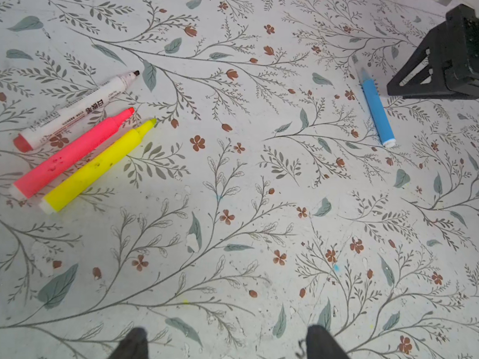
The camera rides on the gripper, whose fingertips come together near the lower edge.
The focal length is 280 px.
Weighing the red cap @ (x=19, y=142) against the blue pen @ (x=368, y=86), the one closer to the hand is the red cap.
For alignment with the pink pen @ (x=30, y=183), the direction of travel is left.
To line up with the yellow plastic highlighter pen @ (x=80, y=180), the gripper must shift left.
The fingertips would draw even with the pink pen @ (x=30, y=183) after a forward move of 138 mm.
